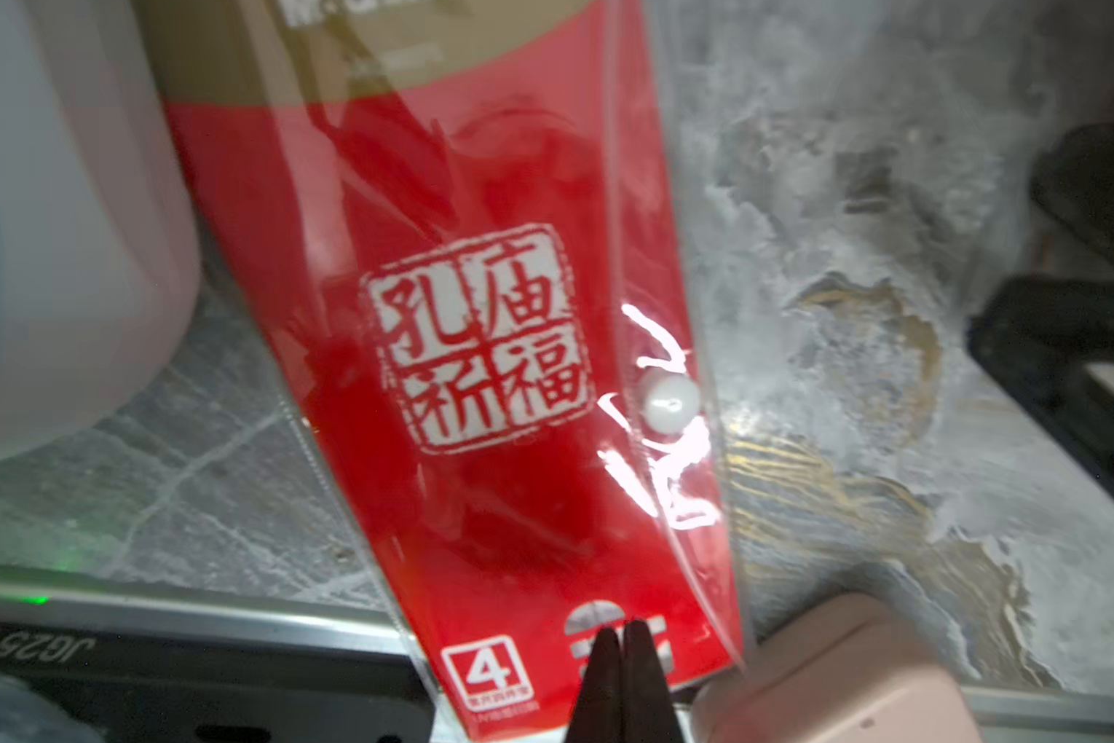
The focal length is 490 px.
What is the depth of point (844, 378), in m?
0.118
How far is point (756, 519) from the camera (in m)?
0.130
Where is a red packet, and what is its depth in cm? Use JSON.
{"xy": [409, 86], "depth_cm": 7.8}
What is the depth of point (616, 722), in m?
0.069
